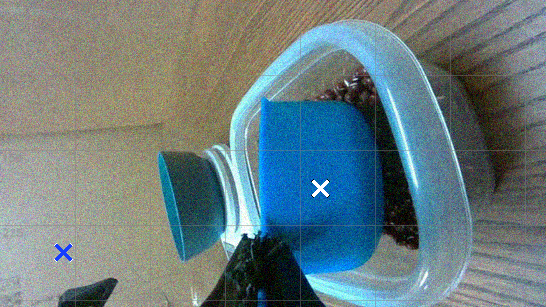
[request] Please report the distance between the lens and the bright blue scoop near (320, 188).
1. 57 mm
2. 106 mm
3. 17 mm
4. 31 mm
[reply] 2. 106 mm
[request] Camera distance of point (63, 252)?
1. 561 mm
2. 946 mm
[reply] 2. 946 mm
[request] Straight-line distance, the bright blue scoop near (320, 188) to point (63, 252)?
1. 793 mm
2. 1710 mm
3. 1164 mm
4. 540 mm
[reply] 3. 1164 mm
